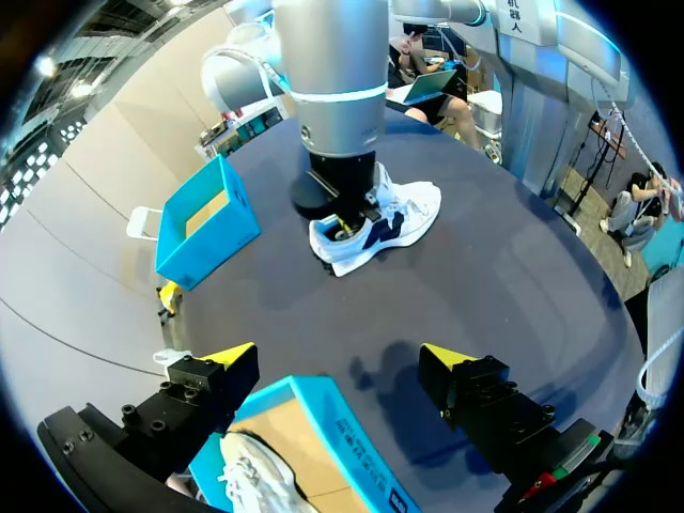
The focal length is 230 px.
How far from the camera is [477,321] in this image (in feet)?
1.098

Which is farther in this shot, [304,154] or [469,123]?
[469,123]

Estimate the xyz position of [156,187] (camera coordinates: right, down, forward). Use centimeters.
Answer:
(-217.2, -87.8, 191.6)

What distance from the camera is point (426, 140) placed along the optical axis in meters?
0.581

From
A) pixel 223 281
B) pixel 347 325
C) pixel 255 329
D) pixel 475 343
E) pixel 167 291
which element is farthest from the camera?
pixel 167 291

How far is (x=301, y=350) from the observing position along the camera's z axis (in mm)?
408

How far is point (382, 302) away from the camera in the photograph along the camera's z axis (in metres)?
0.406

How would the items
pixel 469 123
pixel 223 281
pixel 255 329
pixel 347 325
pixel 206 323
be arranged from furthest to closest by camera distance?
1. pixel 469 123
2. pixel 223 281
3. pixel 206 323
4. pixel 255 329
5. pixel 347 325

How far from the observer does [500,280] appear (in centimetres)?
34.9

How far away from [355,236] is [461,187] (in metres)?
0.309

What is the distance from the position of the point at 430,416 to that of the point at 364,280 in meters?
0.283

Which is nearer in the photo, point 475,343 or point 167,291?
point 475,343

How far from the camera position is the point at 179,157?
6.357 feet

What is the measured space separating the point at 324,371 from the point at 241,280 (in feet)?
1.022

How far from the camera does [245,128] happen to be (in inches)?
60.16

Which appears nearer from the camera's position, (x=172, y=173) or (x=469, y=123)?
(x=469, y=123)

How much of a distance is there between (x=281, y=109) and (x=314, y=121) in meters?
1.766

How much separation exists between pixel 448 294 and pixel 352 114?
1.096ft

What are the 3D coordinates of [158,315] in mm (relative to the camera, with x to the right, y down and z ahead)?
(-1689, 506, 1564)

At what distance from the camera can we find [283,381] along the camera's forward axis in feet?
0.819

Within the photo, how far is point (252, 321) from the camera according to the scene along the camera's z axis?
469 millimetres

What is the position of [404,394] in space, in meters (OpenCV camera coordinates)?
(0.107, 0.221, 0.318)

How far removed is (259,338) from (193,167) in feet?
8.723
